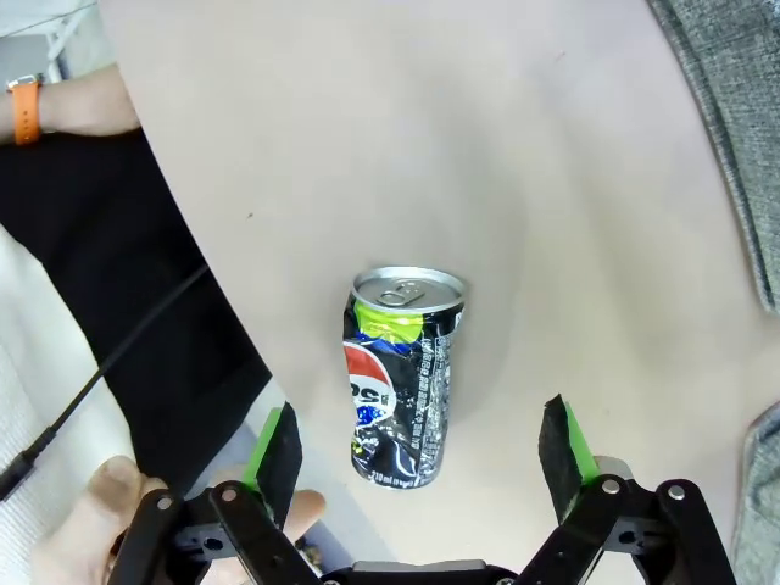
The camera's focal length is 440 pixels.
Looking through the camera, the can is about 17.3 centimeters away.
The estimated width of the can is 4.6 centimeters.
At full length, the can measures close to 11.2 centimeters.
